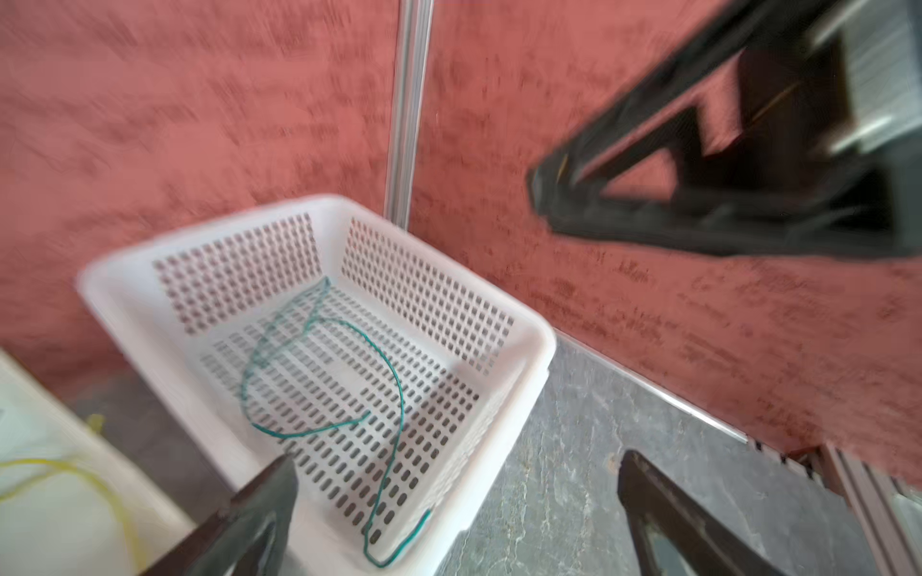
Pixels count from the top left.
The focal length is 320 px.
tcp to the slotted basket located at (187, 296) along the approach axis, how far -> approx. 8.7 inches
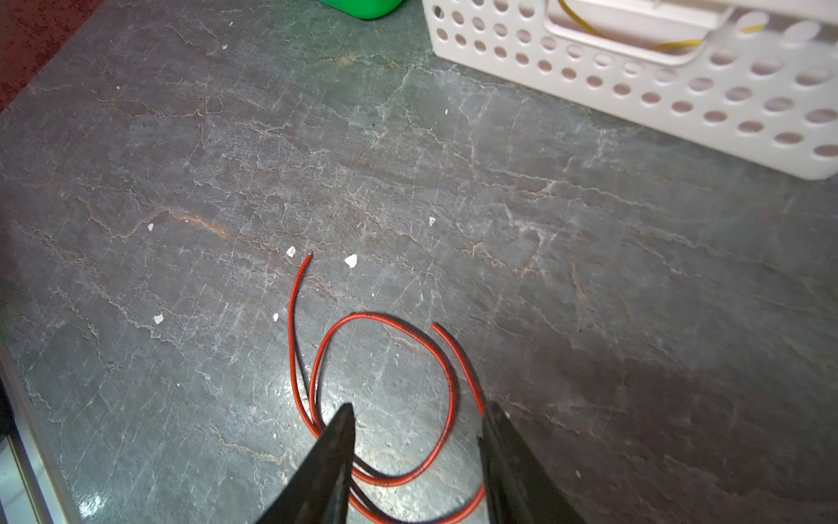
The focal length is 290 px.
tcp to the white basket located at (746, 97) along the approach axis, how far -> approx. 3.4 inches
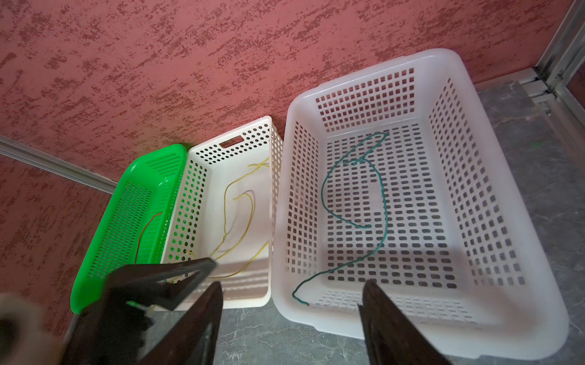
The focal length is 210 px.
tcp to the white basket located at (460, 266) along the approach axis, how far -> approx. 5.1 inches
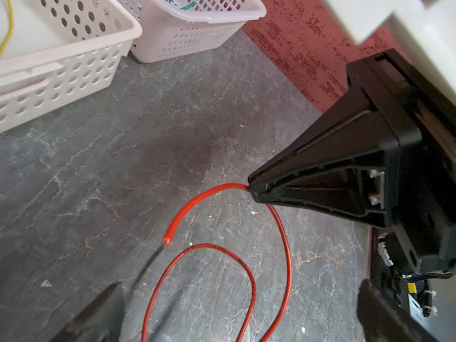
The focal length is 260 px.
tcp to the slotted basket located at (179, 32) along the approach axis, how far -> approx. 10.8 inches
